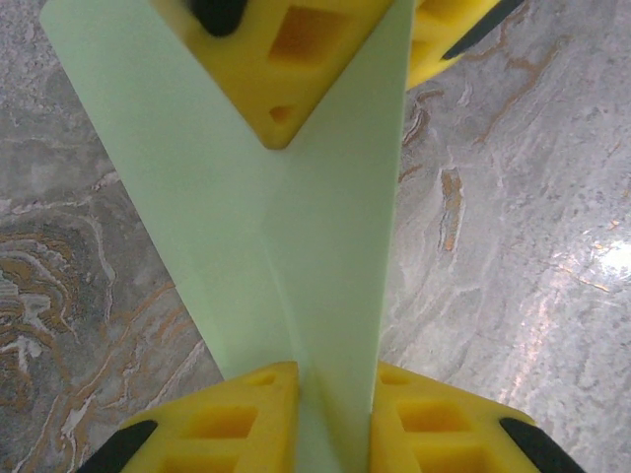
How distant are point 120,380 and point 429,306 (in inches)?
3.33

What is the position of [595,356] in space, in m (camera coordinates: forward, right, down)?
(0.102, 0.073, 0.032)

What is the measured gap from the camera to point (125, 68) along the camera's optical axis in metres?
0.114

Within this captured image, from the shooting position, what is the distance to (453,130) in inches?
4.51

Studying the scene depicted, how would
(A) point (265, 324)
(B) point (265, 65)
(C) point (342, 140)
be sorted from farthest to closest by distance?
(A) point (265, 324) → (C) point (342, 140) → (B) point (265, 65)

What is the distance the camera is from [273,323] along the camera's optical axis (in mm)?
99

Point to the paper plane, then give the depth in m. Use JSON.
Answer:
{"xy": [297, 227], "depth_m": 0.093}

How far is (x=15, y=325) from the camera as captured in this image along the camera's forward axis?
10.5 cm

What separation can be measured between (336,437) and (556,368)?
0.203ft

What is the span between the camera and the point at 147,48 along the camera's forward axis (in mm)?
114

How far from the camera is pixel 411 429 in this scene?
2.80 inches

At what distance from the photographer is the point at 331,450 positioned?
3.45 inches

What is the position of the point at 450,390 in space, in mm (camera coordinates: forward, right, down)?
(73, 25, 29)

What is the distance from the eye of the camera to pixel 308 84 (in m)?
0.060

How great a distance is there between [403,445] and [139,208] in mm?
92

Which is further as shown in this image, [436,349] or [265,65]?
[436,349]

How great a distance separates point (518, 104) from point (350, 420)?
101mm
